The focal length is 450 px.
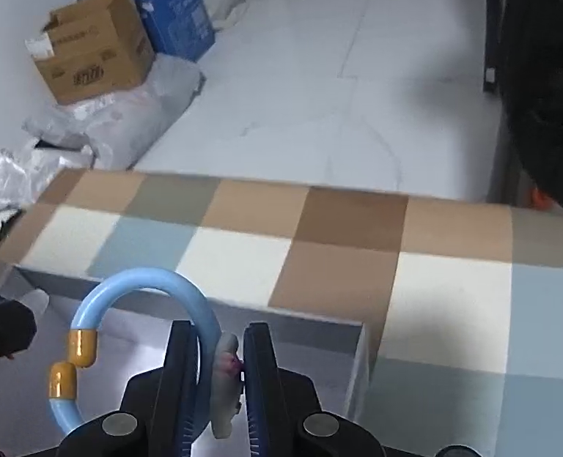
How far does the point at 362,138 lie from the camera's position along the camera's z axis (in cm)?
95.0

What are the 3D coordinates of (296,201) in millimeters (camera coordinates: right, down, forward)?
(9, -16, 281)

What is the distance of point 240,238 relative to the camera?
10.69 inches

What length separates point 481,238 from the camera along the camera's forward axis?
0.233 meters

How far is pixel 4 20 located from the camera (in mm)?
901

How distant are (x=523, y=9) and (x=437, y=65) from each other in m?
0.809

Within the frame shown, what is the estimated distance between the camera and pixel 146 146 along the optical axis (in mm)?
1045

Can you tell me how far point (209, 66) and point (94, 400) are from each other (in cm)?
122.0

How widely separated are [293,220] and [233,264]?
45 mm

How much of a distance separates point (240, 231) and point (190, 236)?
0.032m

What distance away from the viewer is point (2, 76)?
938mm

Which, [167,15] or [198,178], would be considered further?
[167,15]

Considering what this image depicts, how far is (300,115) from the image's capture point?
3.422ft

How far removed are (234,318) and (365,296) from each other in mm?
83

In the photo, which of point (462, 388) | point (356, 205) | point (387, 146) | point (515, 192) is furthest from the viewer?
point (387, 146)

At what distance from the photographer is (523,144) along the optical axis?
0.410 meters

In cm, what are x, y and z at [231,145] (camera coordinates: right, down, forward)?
(-11.3, -18.9, 101.6)

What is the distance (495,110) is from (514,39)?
62.2 centimetres

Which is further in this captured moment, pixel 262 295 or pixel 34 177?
pixel 34 177

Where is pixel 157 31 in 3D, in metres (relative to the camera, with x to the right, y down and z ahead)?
(-0.331, -0.548, 1.138)

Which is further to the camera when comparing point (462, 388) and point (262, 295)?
point (262, 295)

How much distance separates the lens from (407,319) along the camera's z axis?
214 mm

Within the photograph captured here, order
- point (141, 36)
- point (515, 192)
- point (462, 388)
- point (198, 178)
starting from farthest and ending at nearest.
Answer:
point (141, 36) → point (515, 192) → point (198, 178) → point (462, 388)
